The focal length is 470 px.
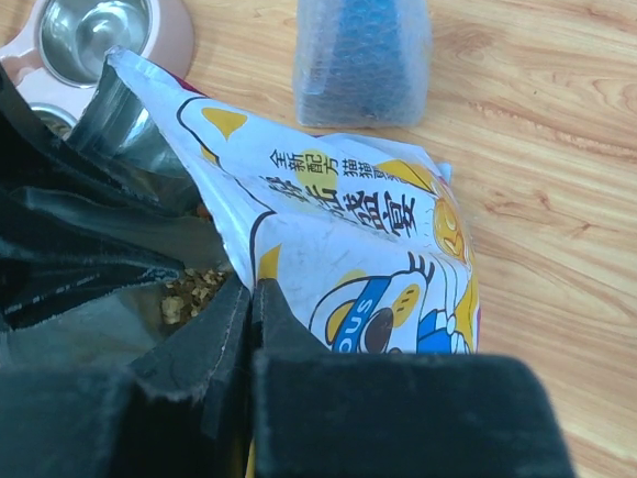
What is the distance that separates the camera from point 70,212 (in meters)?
0.194

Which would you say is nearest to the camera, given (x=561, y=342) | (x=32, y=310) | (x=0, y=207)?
(x=0, y=207)

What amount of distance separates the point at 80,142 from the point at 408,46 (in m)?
0.213

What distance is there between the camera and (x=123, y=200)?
0.680ft

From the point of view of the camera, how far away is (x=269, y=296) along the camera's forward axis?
0.397 feet

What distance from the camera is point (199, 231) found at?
0.787 feet

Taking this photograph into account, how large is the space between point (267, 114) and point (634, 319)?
1.186 feet

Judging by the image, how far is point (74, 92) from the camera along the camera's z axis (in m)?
0.414

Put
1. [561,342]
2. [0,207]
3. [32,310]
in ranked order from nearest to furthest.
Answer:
[0,207] → [32,310] → [561,342]

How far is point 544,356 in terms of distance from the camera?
1.360ft

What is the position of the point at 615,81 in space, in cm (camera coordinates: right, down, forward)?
(25.7, -13.7, 42.9)

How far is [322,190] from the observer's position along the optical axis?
18.7cm

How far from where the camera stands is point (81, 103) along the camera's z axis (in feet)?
1.352

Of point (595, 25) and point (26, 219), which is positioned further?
point (595, 25)

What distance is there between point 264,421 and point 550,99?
471 mm

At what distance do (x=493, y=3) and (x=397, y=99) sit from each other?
0.524ft

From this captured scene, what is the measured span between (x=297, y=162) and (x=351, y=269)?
4.7 cm

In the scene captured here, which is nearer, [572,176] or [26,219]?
[26,219]

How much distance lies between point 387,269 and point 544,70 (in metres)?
0.344

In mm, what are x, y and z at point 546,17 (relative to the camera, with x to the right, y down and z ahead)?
(205, -201, 439)

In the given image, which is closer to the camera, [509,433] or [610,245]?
[509,433]

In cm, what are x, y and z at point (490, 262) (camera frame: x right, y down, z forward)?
(14.8, 2.0, 42.4)

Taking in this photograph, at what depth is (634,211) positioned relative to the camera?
0.419m
